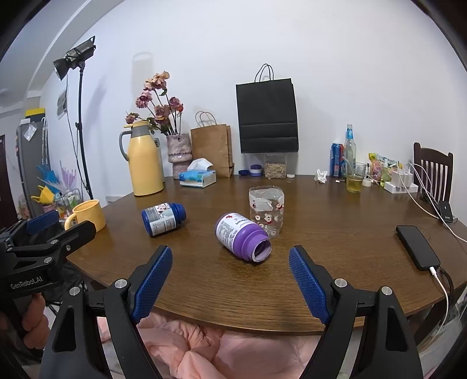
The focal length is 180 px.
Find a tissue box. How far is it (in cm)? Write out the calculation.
Position in the image: (193, 178)
Edge pixels: (179, 178), (216, 179)
Size in pixels = sqrt((216 - 179)^2 + (179 - 178)^2) = 37 px
Physical size ≈ 16.3 cm
Depth = focal length * physical size / size in pixels = 180 * 16.3 / 37 = 79.3 cm
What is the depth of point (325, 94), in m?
0.677
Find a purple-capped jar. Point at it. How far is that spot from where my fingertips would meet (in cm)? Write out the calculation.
Where the fingertips would meet: at (232, 247), depth ≈ 12.9 cm
Purple-capped jar: at (244, 237), depth ≈ 26.8 cm
Forward = object depth - fingertip depth = 26.8 - 12.9 = 13.9 cm
Right of the fingertips ≈ 1.9 cm
Down from the fingertips ≈ 2.4 cm
Total distance = sqrt(forward^2 + right^2 + down^2) = sqrt(13.9^2 + 1.9^2 + 2.4^2) = 14.2 cm
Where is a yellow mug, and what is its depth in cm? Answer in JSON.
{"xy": [90, 209], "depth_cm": 37.9}
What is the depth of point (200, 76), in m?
0.801
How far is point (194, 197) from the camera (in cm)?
62.7
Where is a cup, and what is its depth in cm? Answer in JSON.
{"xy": [354, 170], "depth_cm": 55.7}
